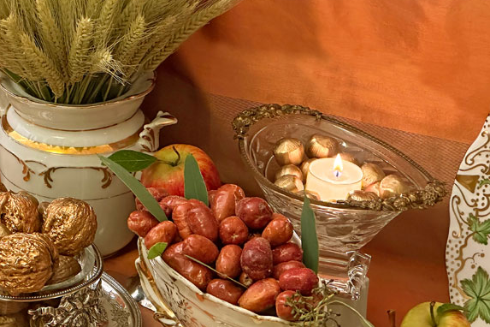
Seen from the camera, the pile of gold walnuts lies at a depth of 36.7 in.
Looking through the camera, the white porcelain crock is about 40.1 in away.
